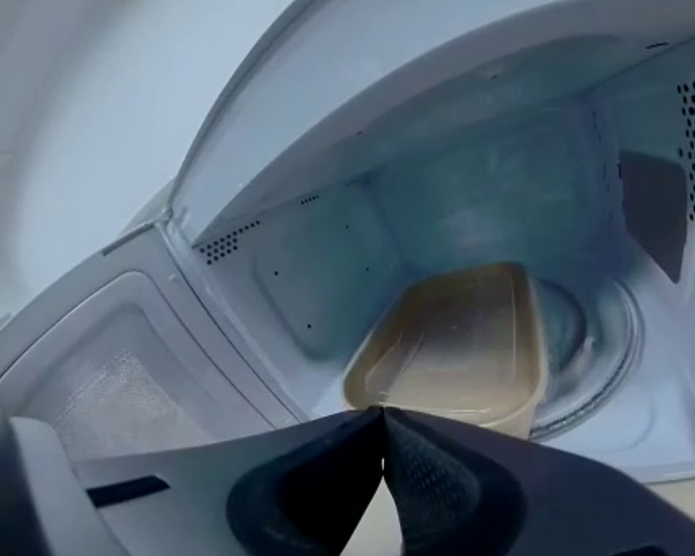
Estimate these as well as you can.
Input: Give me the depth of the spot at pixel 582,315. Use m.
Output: approximately 0.151 metres
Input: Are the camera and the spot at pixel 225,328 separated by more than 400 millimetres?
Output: nope
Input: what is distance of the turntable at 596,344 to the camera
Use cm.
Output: approximately 12.1 centimetres
